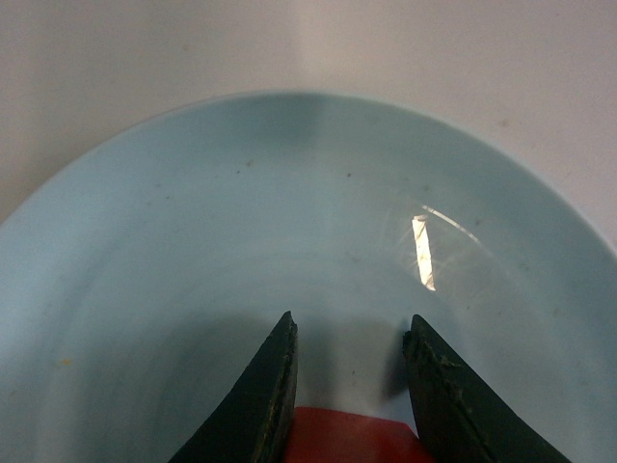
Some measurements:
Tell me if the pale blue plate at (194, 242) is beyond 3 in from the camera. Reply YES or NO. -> YES
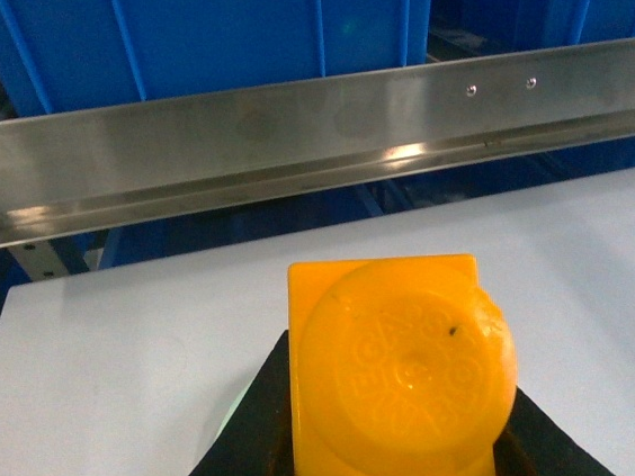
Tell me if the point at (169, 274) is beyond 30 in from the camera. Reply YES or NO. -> NO
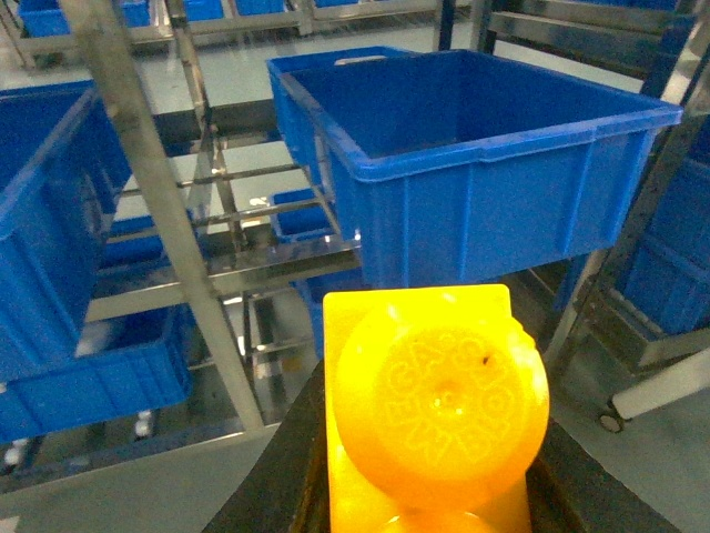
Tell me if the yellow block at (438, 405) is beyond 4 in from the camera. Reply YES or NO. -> NO
